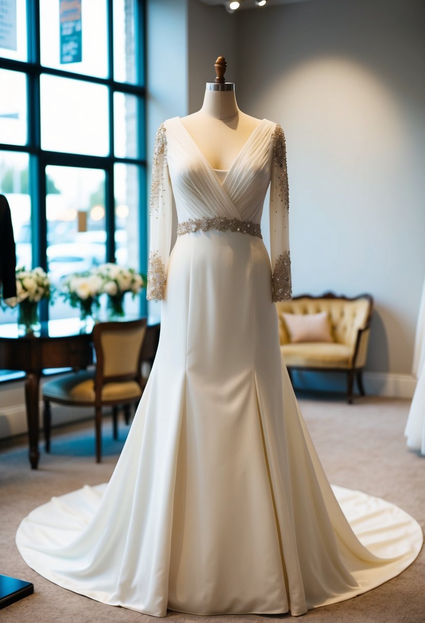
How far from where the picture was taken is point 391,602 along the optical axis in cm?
280

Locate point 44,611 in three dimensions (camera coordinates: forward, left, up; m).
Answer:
(2.70, 0.63, -1.13)

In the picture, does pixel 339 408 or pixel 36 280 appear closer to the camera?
pixel 36 280

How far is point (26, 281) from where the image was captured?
4734mm

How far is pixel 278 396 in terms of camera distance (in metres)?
2.87

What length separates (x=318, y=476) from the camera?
3080mm

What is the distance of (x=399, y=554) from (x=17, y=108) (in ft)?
13.7

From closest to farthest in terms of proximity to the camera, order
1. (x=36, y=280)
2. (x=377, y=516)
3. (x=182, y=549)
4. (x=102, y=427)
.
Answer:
(x=182, y=549), (x=377, y=516), (x=36, y=280), (x=102, y=427)

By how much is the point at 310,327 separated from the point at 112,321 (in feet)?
9.05

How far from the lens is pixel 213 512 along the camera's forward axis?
8.78 ft

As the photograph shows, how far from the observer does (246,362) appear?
2.79 metres

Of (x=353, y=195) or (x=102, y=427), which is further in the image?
(x=353, y=195)

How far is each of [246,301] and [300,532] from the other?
36.3 inches

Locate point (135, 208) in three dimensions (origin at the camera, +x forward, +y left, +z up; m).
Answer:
(6.90, 0.74, 0.99)

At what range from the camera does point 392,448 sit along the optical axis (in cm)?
508

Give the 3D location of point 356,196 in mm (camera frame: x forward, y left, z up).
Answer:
(7070, -1415, 1134)

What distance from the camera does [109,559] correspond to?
2.88 meters

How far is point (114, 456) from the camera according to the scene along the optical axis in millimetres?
4938

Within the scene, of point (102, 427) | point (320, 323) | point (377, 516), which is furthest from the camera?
point (320, 323)

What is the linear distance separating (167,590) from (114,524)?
370 millimetres

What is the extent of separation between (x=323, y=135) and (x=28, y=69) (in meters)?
3.03

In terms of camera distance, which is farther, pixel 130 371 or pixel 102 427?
pixel 102 427

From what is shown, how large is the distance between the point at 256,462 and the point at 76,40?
458cm
